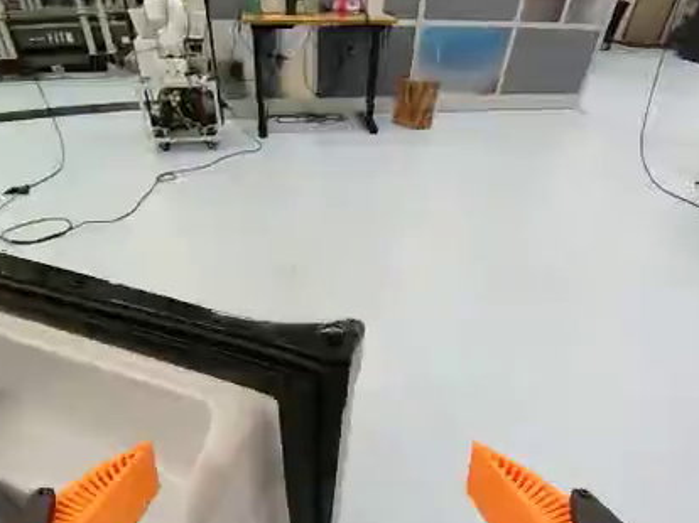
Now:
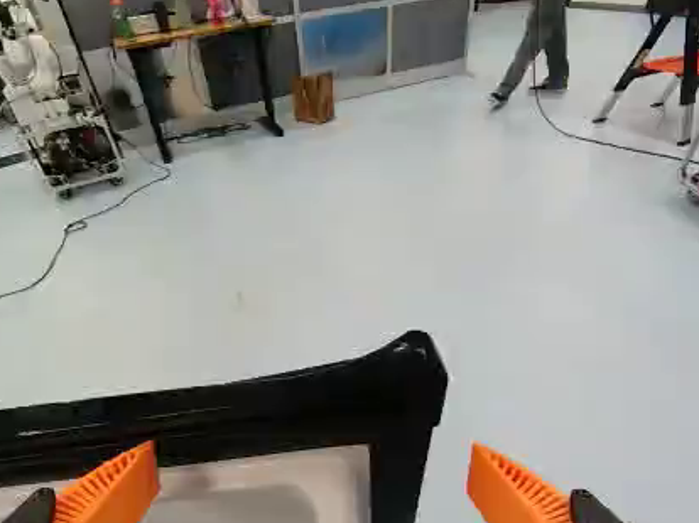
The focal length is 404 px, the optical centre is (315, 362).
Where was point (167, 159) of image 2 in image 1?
[263, 134]
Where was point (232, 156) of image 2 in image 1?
[323, 142]
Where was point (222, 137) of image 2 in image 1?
[318, 124]
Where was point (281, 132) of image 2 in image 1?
[375, 130]
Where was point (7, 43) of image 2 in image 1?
out of view
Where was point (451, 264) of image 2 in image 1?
[503, 286]
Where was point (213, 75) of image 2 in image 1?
[325, 63]
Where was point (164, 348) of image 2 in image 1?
[215, 298]
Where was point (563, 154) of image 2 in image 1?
[652, 208]
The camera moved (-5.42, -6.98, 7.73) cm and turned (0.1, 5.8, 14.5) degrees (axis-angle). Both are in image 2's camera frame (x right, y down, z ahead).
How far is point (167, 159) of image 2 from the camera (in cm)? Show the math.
Same point in image 1: (263, 134)
Lens distortion: small
Without the rotation = (263, 134) rotated by (-0.1, -5.8, -14.5) degrees = (164, 155)
Parallax in y = 155 - 159 = -4 px, too small to triangulate
Estimated depth ~ 294.5 cm
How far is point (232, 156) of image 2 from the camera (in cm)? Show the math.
Same point in image 1: (323, 142)
Lens distortion: small
Without the rotation = (323, 142) rotated by (-0.1, -5.8, -14.5) degrees = (227, 151)
Parallax in x = 227 - 232 = -5 px, too small to triangulate
Estimated depth ~ 287.0 cm
